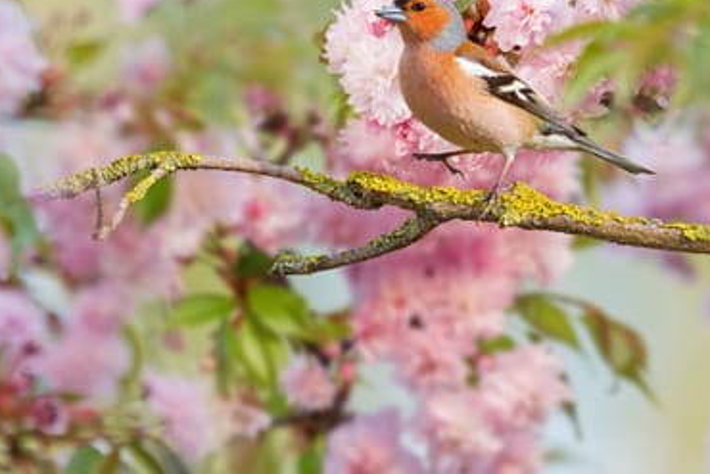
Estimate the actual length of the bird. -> Approx. 0.14 meters
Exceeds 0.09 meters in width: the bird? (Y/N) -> N
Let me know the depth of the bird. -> Approx. 1.23 meters
